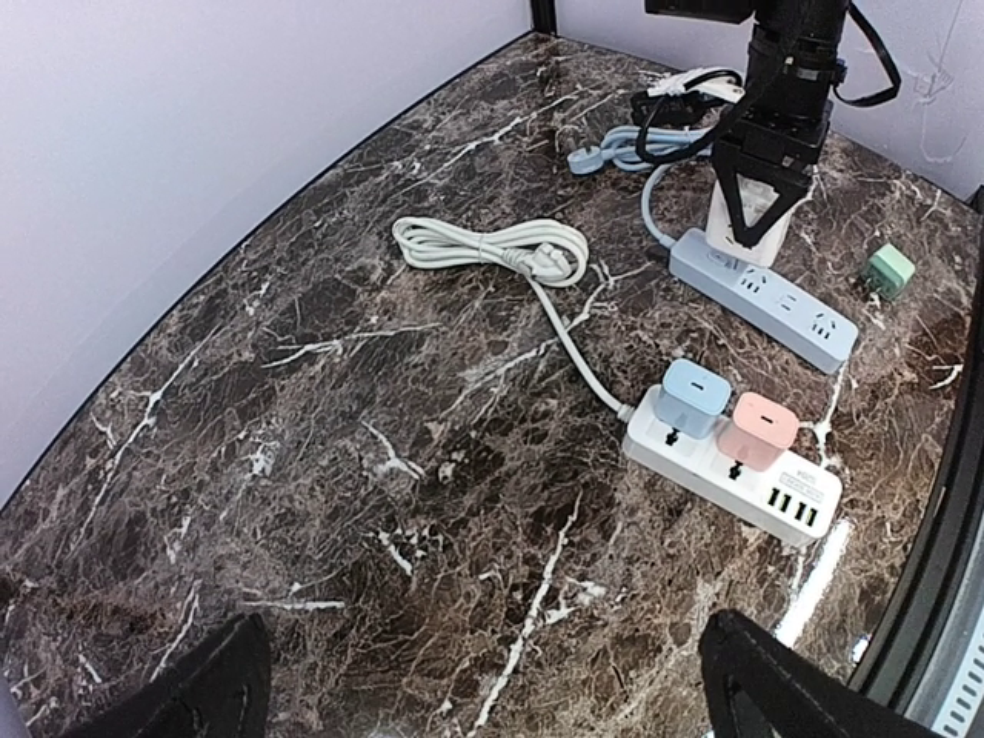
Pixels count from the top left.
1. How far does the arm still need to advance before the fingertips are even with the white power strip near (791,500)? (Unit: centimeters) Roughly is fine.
around 18 cm
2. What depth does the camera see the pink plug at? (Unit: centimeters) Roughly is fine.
around 28 cm
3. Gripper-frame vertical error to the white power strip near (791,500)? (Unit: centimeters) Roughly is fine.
down by 11 cm
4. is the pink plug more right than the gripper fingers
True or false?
true
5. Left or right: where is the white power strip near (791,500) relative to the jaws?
right
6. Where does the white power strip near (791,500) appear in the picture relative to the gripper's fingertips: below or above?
above
